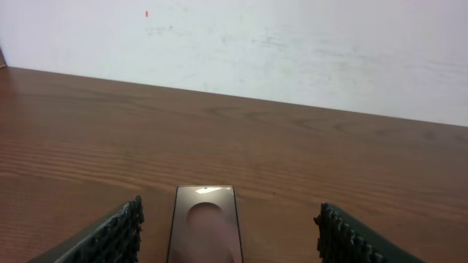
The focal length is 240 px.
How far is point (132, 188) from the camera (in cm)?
31.4
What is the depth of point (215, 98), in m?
0.588
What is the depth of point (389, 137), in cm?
54.5
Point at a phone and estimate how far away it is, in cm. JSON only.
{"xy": [205, 233], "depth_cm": 27.2}
